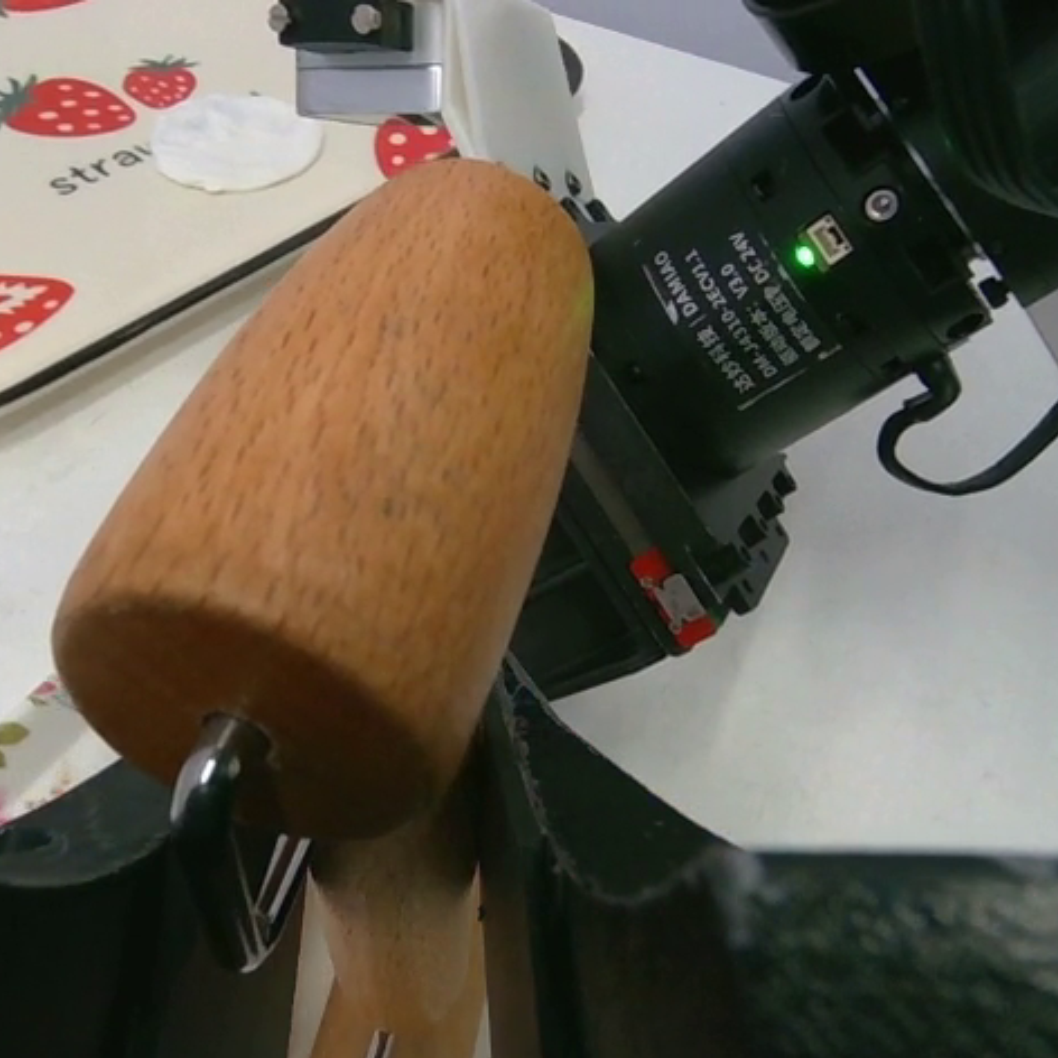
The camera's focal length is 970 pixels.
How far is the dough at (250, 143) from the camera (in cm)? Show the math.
True span ≈ 7.1 cm
Endpoints: (151, 143), (321, 143)
Apparent span = 321 − 151 = 170 px
Depth = focal length × true span / apparent span = 970 × 7.1 / 170 = 40.5 cm
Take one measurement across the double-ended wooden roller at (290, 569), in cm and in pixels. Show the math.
True span ≈ 3.2 cm
Endpoints: (97, 533), (516, 613)
Apparent span = √((516 − 97)² + (613 − 533)²) = 427 px
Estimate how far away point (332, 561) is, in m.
0.067
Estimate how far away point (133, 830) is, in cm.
7.7
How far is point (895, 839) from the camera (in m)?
0.249
